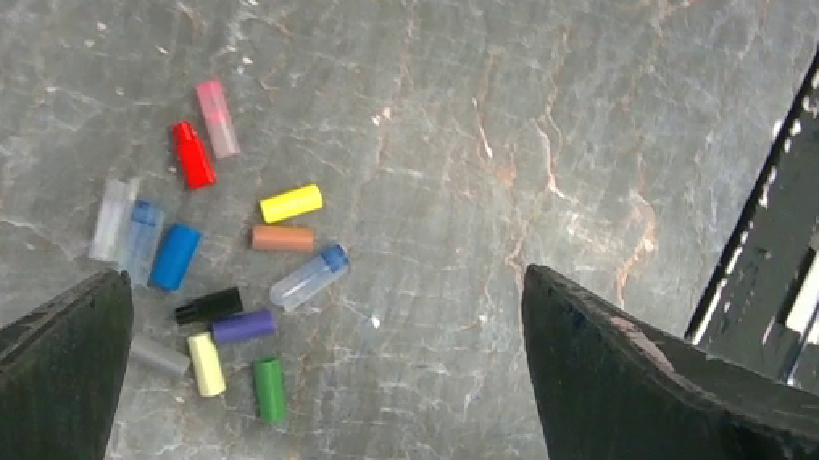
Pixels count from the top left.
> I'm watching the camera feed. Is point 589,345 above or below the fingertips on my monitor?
below
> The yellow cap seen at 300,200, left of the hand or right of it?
left
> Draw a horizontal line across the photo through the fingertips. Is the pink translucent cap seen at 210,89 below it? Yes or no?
no
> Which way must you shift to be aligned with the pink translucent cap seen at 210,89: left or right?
left
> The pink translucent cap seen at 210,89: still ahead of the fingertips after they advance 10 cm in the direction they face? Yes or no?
yes
